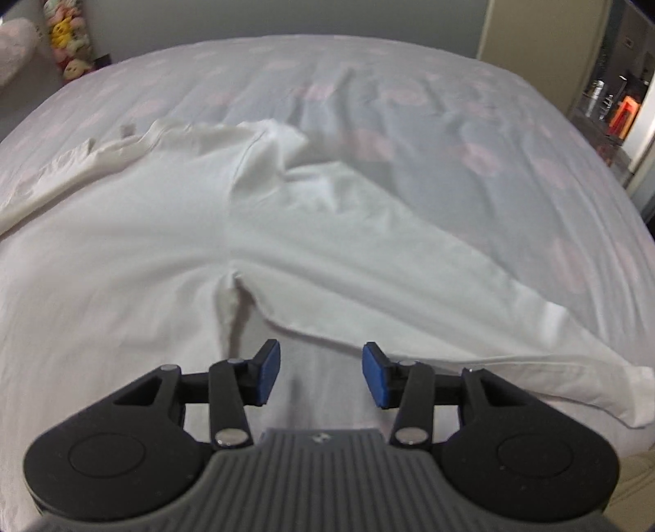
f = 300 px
pixel (x=384, y=228) vs pixel (x=355, y=366) farther	Pixel (x=384, y=228).
camera range gap pixel (x=536, y=77) over pixel (x=253, y=273)	86 centimeters.
camera-to-shirt located at (x=143, y=245) distance	26 centimeters.
real distance pixel (x=536, y=77) to the shirt located at (x=143, y=245)	191 centimeters.
Distance (pixel (x=355, y=366), pixel (x=403, y=258))	10 centimeters.
depth of pixel (x=574, y=328)	22 centimeters.
pixel (x=403, y=258) depth	26 centimeters.
